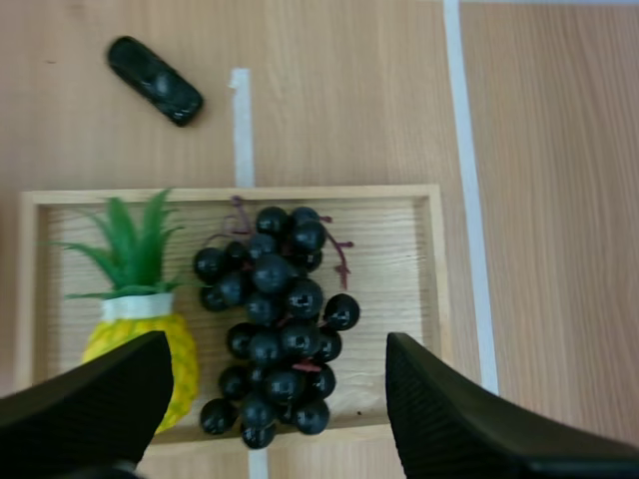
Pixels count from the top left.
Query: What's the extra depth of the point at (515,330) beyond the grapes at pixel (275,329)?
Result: approx. 70 mm
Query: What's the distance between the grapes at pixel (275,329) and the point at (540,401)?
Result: approx. 207 mm
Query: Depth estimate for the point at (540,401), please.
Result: approx. 278 mm
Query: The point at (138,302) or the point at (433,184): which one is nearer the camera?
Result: the point at (138,302)
